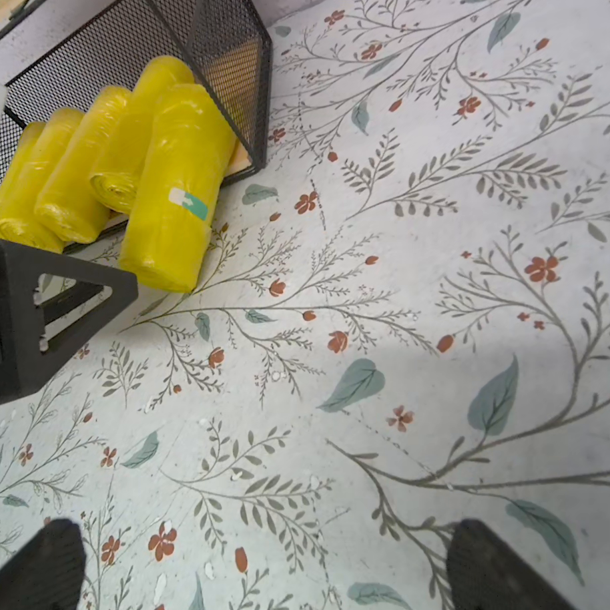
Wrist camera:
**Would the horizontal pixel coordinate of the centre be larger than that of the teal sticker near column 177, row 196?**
yes

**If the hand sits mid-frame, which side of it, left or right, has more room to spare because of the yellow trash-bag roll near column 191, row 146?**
right

